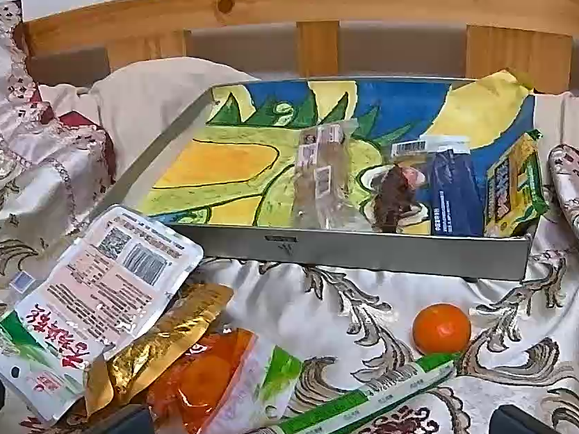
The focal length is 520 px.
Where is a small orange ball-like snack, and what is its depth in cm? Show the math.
Position in the image: (441, 327)
Endpoints: (413, 328), (470, 328)
Size in the image = 470 - 413 = 57 px
True size ≈ 3.3 cm
Depth = focal length · true size / size in the image = 520 · 3.3 / 57 = 30.1 cm
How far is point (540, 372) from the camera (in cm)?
22.6
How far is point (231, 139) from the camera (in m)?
0.52
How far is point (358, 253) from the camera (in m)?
0.34
